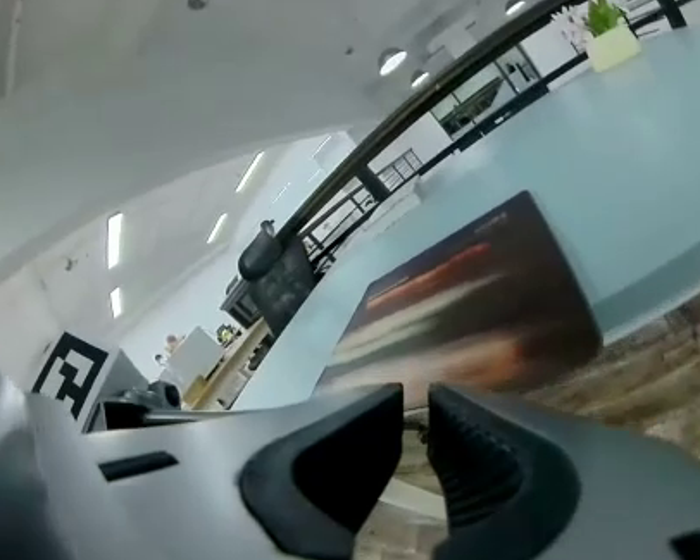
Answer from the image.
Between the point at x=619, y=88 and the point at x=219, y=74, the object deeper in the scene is the point at x=219, y=74.
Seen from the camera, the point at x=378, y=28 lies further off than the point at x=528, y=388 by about 322 centimetres.
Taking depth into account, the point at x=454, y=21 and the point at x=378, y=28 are 208 centimetres apart.
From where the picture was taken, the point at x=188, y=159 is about 216 centimetres away.
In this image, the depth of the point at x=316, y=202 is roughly 114 centimetres.
